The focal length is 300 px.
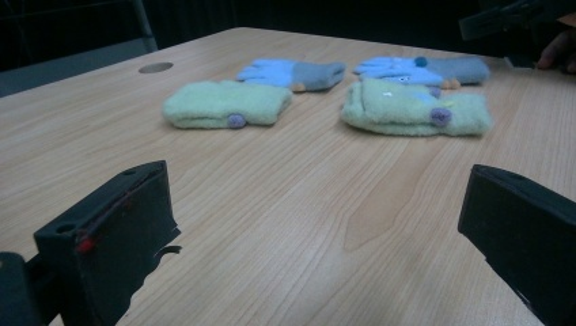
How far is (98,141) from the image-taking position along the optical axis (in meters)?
0.27

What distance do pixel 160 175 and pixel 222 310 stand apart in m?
0.08

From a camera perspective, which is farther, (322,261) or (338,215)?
(338,215)

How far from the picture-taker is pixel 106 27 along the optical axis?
140.5 centimetres

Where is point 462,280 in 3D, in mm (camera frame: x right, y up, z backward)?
(82, -55, -137)

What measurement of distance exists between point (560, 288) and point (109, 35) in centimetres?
177.4

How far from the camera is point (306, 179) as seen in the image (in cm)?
20.3

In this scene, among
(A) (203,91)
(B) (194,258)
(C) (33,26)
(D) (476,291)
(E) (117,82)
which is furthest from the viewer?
(C) (33,26)

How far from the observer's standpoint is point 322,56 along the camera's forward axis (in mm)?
424

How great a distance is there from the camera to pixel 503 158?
209 mm

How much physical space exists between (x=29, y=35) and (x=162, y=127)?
138.0 centimetres

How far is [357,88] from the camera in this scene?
269mm

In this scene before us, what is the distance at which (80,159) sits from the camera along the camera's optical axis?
244mm

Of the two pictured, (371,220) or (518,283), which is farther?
(371,220)

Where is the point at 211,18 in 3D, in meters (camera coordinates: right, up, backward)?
(-0.350, 0.660, -1.336)

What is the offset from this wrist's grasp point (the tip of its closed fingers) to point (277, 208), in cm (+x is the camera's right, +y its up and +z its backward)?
(-1.6, -2.0, -6.9)

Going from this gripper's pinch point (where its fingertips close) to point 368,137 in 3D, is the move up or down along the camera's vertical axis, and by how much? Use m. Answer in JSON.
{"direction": "up", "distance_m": 0.028}

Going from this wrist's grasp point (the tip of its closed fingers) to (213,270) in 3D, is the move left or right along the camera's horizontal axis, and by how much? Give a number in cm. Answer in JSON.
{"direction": "left", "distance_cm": 4.7}

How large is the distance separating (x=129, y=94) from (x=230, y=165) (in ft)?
0.72

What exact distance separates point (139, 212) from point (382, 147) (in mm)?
193

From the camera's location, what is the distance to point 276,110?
0.26 meters

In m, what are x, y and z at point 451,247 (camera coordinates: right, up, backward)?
(0.085, -0.044, -0.152)

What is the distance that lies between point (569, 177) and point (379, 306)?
0.535 feet

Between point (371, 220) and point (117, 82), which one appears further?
point (117, 82)

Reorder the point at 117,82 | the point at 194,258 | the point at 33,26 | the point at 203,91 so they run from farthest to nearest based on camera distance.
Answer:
the point at 33,26
the point at 117,82
the point at 203,91
the point at 194,258

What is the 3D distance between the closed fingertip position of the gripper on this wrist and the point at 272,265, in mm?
60

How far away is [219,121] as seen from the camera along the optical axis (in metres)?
0.27
